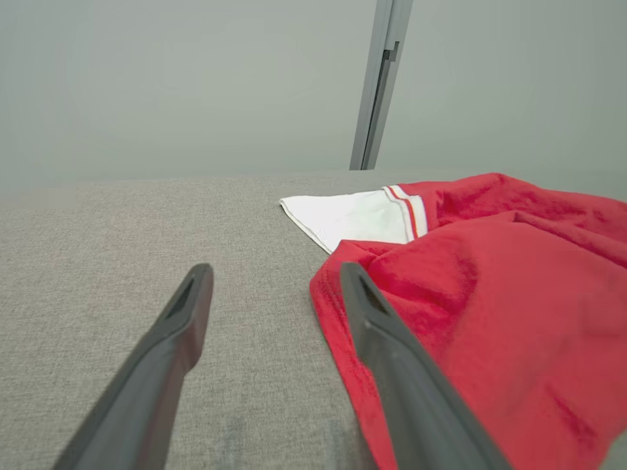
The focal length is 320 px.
Along the camera's depth axis, how much farther is the point at x=395, y=116 than the point at x=172, y=340?
a) 65 centimeters
b) 32 centimeters
Answer:
a
The point at x=375, y=335 and the point at x=497, y=312: which of them is farther from the lens?
a) the point at x=497, y=312
b) the point at x=375, y=335
Answer:
a
Depth reading at the point at x=373, y=221?
a) 29 centimeters
b) 4 centimeters
c) 14 centimeters
d) 7 centimeters
Answer:
a
Which of these two is further from the camera: the point at x=418, y=97, the point at x=23, y=327?
a) the point at x=23, y=327
b) the point at x=418, y=97
Answer:
b
